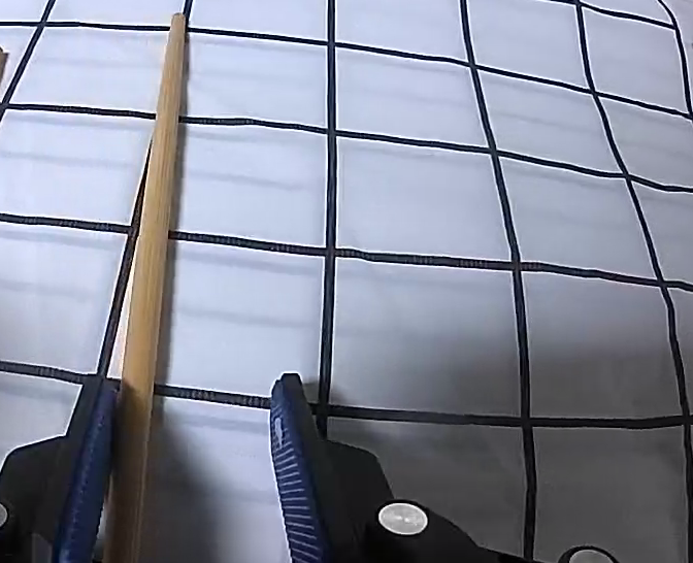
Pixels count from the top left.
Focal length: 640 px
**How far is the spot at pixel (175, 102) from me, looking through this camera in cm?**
About 16.7 centimeters.

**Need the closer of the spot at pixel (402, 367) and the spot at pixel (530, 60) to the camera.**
The spot at pixel (402, 367).

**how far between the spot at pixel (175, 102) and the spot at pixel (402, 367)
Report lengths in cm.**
About 9.5 centimeters.

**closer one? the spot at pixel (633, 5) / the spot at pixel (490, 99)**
The spot at pixel (490, 99).

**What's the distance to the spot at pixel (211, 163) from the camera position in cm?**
About 15.9 centimeters.

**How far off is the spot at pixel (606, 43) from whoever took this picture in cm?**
About 21.3 centimeters.

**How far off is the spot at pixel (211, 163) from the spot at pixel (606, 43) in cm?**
About 15.6 centimeters.

